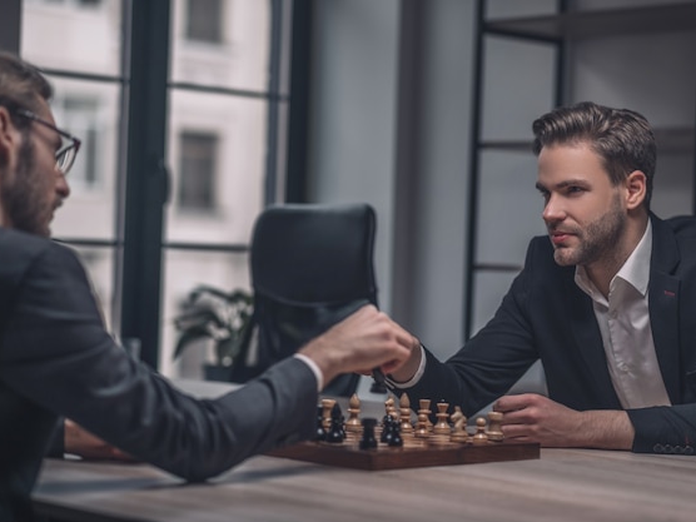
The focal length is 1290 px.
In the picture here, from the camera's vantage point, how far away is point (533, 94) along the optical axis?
5328 millimetres

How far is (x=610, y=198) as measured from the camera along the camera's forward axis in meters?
2.84

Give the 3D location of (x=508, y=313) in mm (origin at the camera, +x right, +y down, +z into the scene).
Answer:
(369, 120, 2945)

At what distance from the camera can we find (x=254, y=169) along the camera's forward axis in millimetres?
6022

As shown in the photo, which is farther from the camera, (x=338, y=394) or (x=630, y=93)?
(x=630, y=93)

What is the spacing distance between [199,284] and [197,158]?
11.9 m

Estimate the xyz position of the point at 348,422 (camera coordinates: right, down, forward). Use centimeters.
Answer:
(0, 28, 219)

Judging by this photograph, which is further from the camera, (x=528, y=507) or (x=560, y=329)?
(x=560, y=329)

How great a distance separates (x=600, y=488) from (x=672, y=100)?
3.29 m

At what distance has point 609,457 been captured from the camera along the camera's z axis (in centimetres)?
222

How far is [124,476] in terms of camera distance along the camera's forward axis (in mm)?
1852

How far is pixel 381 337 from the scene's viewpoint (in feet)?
6.48

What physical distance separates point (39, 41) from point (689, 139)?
1587cm

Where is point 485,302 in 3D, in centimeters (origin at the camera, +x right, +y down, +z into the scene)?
(58, 17, 544)

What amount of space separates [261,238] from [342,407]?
1132mm

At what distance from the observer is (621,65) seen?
5080mm

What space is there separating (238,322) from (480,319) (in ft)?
3.35

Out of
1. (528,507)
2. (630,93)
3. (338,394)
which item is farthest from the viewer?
(630,93)

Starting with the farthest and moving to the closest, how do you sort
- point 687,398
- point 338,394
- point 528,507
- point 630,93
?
point 630,93
point 338,394
point 687,398
point 528,507

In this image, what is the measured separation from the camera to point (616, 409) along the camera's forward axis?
256cm

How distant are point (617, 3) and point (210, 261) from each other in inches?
87.2

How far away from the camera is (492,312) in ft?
17.8
